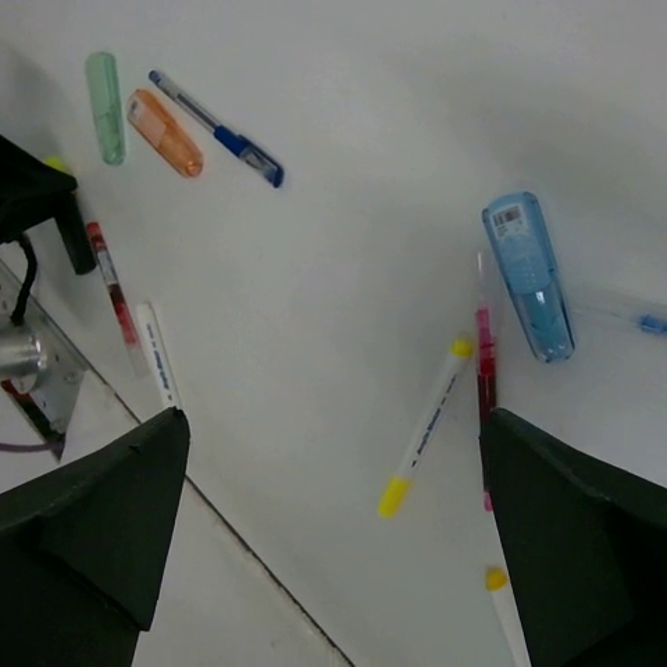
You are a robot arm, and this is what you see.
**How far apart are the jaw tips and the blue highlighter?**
157mm

